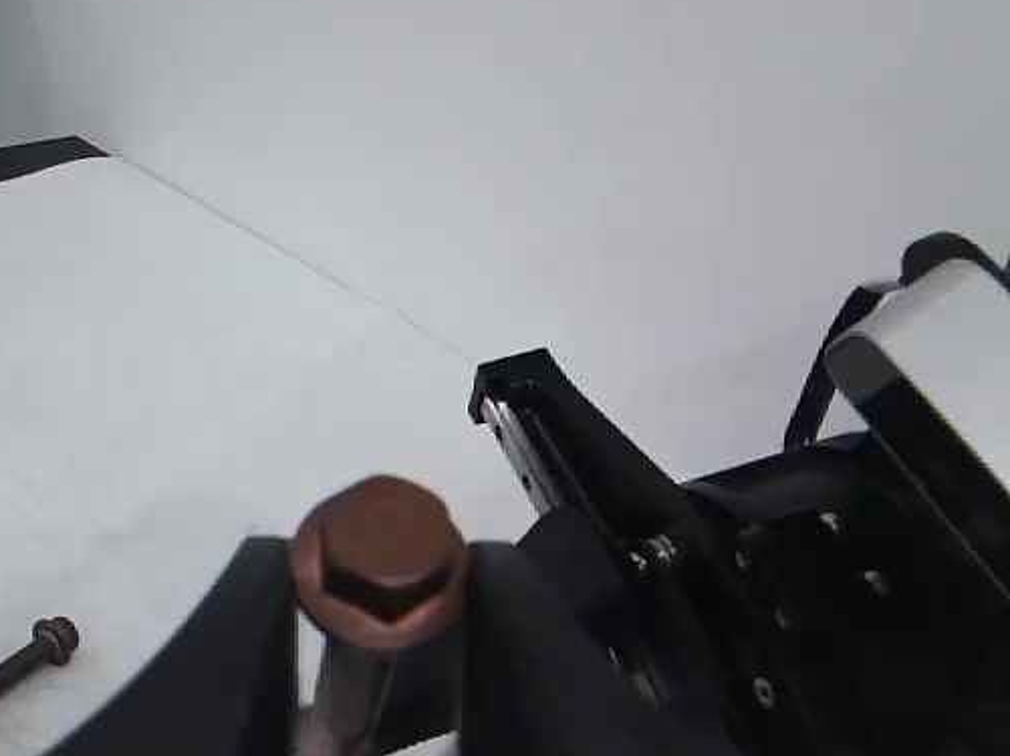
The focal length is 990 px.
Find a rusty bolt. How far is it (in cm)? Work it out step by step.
Location: (380, 551)
Edges: (303, 607), (456, 530)
Apparent size = √((456 − 303)² + (607 − 530)²) = 171 px
Physical size ≈ 1.8 cm
Distance = focal length × physical size / apparent size = 990 × 1.8 / 171 = 10.4 cm
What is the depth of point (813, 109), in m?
0.61
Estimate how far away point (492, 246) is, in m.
0.72
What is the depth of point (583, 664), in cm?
8.8
